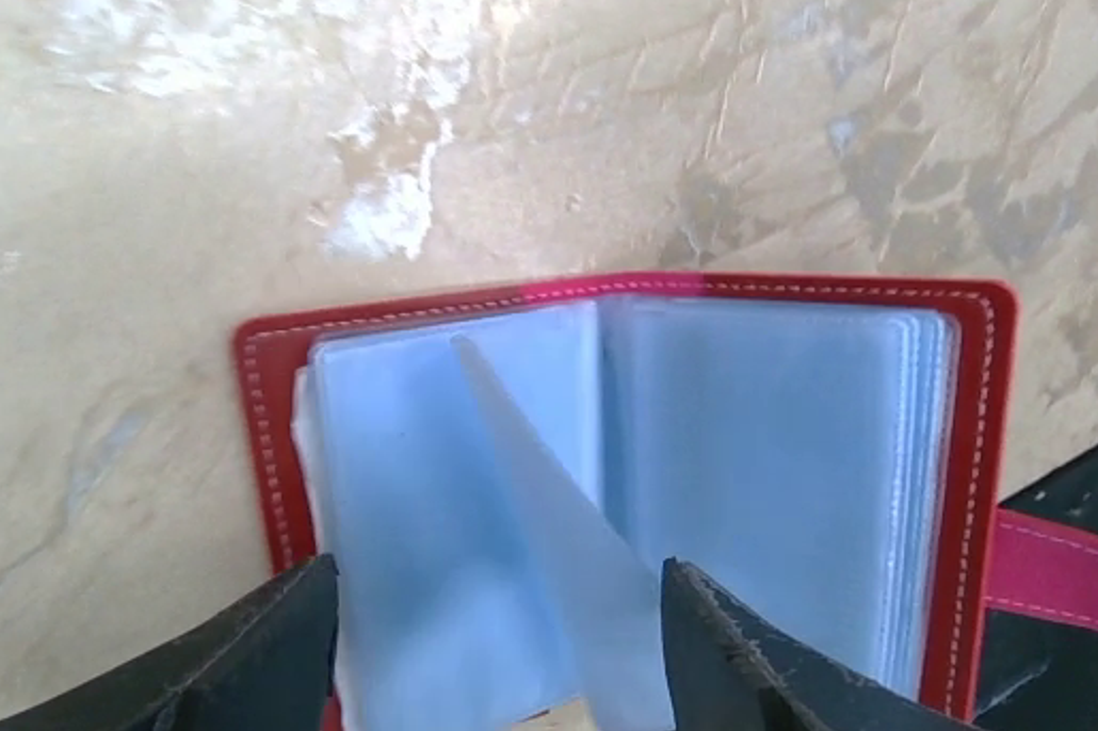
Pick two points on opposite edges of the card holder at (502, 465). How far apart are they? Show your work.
True span ≈ 13.7 cm
Edge pixels: (274, 555), (996, 470)
Span in the image = √((996 − 274)² + (555 − 470)²) = 727 px
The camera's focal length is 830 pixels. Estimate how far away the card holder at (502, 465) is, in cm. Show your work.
Distance from the camera = focal length × true span / span in the image = 830 × 13.7 / 727 = 15.6 cm
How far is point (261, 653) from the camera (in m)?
0.107
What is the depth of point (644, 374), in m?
0.174
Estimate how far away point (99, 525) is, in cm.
15.5
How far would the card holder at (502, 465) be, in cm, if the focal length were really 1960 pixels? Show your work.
Distance from the camera = focal length × true span / span in the image = 1960 × 13.7 / 727 = 36.9 cm
